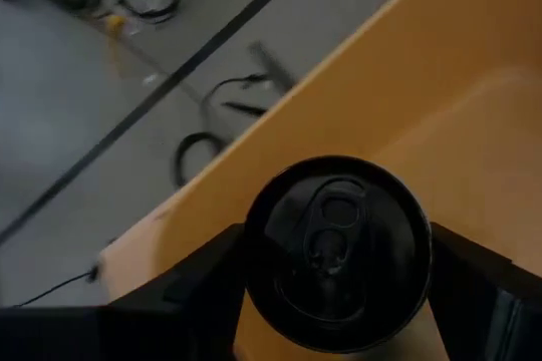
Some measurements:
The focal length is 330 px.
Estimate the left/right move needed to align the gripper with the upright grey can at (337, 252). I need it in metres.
Right: 0.002 meters.

